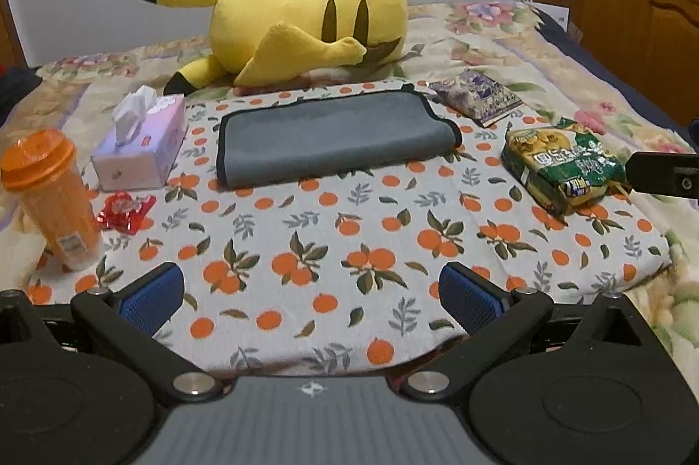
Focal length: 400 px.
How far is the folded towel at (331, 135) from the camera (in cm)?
52.8
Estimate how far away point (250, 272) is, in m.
0.353
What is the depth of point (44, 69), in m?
0.850
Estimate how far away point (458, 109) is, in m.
0.573
